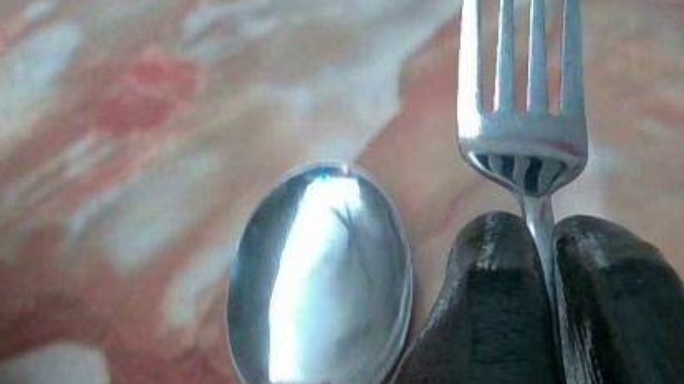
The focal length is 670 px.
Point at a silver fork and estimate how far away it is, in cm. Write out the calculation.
Position in the image: (532, 153)
Endpoints: (457, 118), (585, 118)
Size in the image = 585 − 457 = 128 px
True size ≈ 2.8 cm
Distance = focal length × true size ÷ size in the image = 670 × 2.8 ÷ 128 = 14.7 cm
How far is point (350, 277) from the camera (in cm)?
12.8
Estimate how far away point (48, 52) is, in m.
0.239
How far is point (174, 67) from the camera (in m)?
0.216
